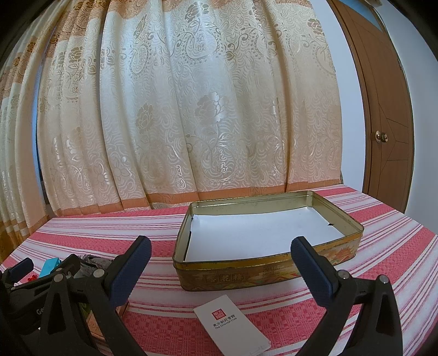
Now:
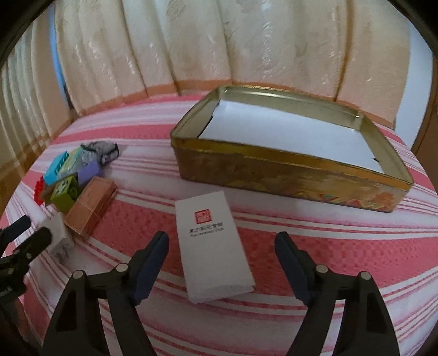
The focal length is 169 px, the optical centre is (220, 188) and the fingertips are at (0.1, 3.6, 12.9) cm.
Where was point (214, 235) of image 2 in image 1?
[232, 323]
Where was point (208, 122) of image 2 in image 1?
[189, 238]
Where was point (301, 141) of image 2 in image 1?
[267, 235]
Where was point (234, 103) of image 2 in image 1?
[206, 217]
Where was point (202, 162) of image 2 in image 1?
[202, 277]
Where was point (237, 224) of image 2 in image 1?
[243, 313]
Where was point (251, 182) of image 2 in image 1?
[241, 283]
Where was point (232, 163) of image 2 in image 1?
[226, 274]
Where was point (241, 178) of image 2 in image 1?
[234, 282]
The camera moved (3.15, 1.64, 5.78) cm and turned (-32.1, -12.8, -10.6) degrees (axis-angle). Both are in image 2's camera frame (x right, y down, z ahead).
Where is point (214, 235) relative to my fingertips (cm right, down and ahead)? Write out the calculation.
In image 1: (232, 323)
Lens distortion: too large to triangulate
Estimated depth ≈ 11.0 cm
Right of the camera = (x - centre x) * depth / focal length = (214 - 220) * 11.0 / 169 = -0.4 cm
Down from the camera = (y - centre y) * depth / focal length = (235 - 188) * 11.0 / 169 = 3.1 cm
Offset = (right, down, depth) - fingertips = (-0.4, 3.1, 11.0) - (0.1, 3.6, 12.9) = (-0.5, -0.5, -1.9) cm
Between the fingers? yes
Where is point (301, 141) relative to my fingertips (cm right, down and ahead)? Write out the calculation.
In image 1: (267, 235)
Lens distortion: too large to triangulate
Estimated depth ≈ 21.6 cm
Right of the camera ≈ 11.6 cm
Down from the camera ≈ -6.8 cm
Offset = (right, down, depth) - fingertips = (11.6, -6.8, 21.6) - (0.1, 3.6, 12.9) = (11.5, -10.4, 8.7) cm
Between the fingers? no
